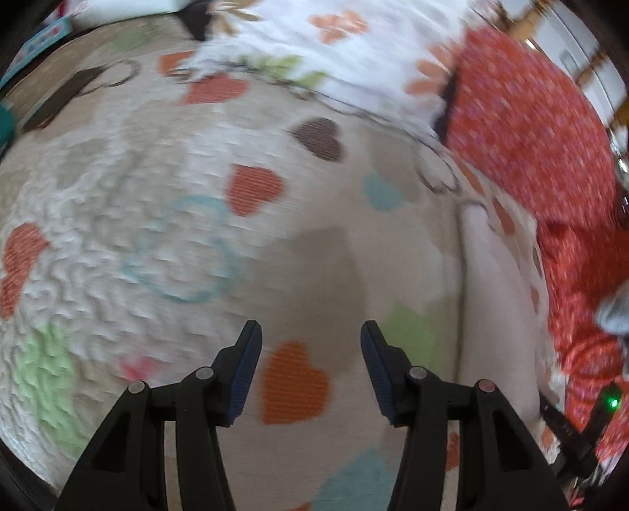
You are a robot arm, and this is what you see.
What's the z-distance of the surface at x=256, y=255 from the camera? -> 0.183 m
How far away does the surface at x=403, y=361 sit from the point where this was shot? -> 0.083 m
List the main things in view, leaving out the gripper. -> Patterned bedding, red speckled fabric, dark cables
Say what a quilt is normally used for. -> It is normally used to cover a bed and keep people warm.
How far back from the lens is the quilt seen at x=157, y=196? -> 0.170 m
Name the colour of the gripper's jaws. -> The gripper's jaws are black.
